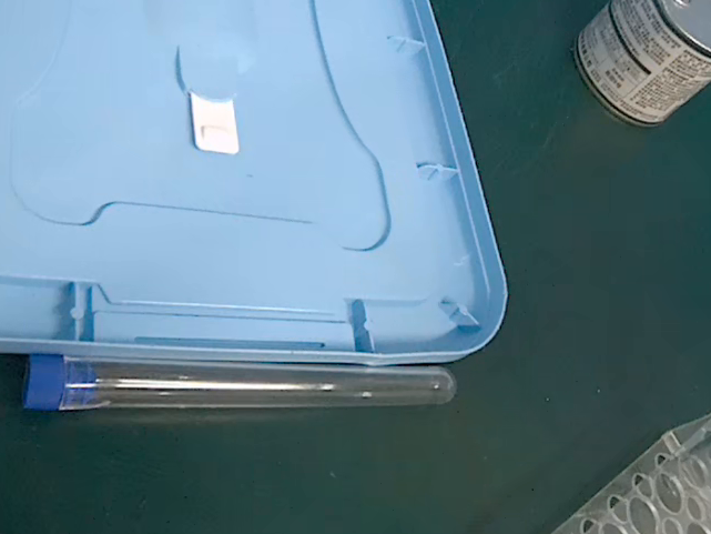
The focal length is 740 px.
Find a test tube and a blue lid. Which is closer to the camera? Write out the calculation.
Test tube: at (70, 385), depth ≈ 23.1 cm
Blue lid: at (165, 153), depth ≈ 29.1 cm
Comparison: 23.1 < 29.1
Closer: test tube
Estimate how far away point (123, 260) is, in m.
0.26
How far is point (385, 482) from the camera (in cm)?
26.9
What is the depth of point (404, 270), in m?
0.32
